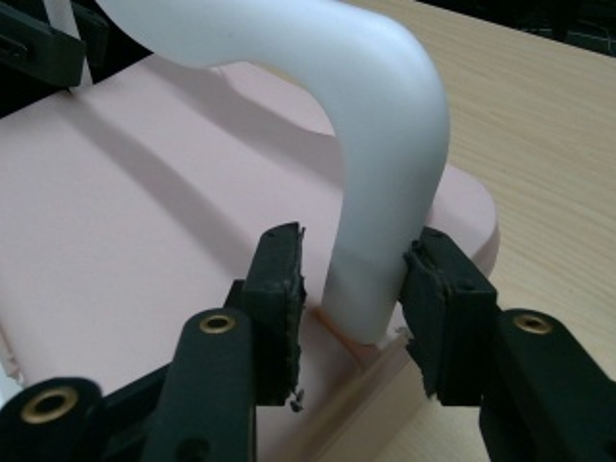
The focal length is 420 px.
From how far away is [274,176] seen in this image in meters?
0.18

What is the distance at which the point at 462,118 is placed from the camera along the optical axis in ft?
1.35

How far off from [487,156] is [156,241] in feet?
1.03

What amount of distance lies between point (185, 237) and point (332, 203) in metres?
0.06

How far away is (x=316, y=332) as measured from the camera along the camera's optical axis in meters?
0.11

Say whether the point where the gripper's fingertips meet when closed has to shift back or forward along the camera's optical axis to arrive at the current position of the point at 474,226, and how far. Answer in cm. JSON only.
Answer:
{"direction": "forward", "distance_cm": 3.4}

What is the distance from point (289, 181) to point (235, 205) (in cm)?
2.4

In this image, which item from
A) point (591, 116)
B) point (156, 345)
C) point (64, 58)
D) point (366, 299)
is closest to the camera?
point (366, 299)

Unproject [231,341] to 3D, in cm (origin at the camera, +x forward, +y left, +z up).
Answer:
(6.5, 1.2, -1.7)

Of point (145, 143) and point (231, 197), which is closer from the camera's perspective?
point (231, 197)

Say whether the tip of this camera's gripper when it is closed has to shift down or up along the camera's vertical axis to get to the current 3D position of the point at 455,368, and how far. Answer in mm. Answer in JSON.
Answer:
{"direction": "down", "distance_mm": 18}

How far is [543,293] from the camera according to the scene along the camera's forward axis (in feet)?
0.92

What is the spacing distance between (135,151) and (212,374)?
0.521ft

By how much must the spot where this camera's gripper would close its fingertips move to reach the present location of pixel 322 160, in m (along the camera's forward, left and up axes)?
(0.068, 0.004, 0.037)

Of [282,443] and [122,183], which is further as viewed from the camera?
[122,183]

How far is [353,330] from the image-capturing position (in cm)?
10.2

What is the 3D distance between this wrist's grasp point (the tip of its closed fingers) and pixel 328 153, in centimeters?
8.2

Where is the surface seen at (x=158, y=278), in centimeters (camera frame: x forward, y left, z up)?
(14.1, 5.0, -1.6)

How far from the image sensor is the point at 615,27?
5.468ft

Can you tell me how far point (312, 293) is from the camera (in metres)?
0.12

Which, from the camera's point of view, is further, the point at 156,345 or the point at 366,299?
the point at 156,345

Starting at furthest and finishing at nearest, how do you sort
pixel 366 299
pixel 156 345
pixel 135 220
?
pixel 135 220 → pixel 156 345 → pixel 366 299

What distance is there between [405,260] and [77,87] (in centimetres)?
21.4

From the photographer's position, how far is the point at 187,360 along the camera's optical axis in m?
0.06

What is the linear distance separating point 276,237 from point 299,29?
43 millimetres

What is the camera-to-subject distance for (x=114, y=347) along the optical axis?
11.6 cm

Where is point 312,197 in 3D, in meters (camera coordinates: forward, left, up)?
(0.167, -0.002, 0.013)
